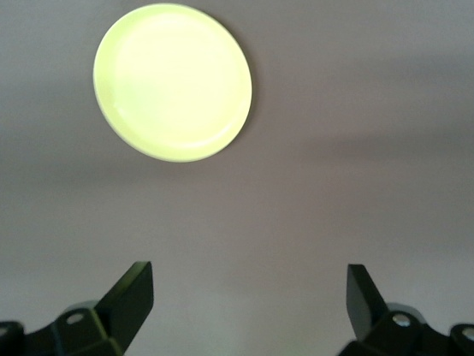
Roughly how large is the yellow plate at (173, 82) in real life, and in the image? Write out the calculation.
Physical size ≈ 18.6 cm
Edges: (114, 24), (230, 141)
Size in pixels = √((230 − 114)² + (141 − 24)²) = 165 px
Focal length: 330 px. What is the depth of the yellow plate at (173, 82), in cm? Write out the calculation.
Depth = focal length × physical size ÷ size in pixels = 330 × 18.6 ÷ 165 = 37.2 cm
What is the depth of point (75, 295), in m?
0.526
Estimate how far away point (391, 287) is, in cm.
52.5
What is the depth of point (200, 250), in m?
0.495
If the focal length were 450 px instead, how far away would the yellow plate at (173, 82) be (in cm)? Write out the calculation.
Depth = focal length × physical size ÷ size in pixels = 450 × 18.6 ÷ 165 = 50.7 cm
